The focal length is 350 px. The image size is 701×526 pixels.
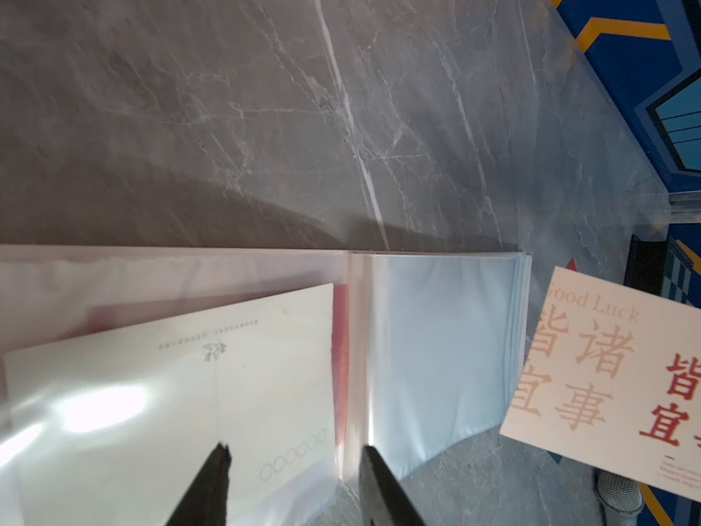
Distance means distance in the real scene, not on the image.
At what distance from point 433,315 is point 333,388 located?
0.324 feet

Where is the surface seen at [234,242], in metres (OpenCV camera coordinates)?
(-0.063, -0.010, 0.178)

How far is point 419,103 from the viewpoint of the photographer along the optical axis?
0.27 metres

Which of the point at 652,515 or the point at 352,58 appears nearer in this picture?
the point at 352,58

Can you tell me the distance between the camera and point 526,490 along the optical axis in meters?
0.42

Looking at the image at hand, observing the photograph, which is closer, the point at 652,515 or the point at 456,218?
the point at 456,218

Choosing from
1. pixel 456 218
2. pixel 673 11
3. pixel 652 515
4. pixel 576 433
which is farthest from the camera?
pixel 652 515

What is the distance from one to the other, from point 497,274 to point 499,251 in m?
0.04

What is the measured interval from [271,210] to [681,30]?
51.0cm

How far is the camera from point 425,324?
0.842ft

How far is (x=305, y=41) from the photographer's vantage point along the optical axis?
7.91 inches

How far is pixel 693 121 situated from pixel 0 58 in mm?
770

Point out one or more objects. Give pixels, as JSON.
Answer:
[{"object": "white-backed card", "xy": [177, 394]}]

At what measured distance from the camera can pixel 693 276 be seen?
66.8 cm

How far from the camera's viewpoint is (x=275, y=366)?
16.4 centimetres

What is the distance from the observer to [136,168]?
0.15m

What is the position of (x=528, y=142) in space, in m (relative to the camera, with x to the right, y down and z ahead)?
(0.170, -0.110, 0.374)

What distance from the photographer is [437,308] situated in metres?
0.27
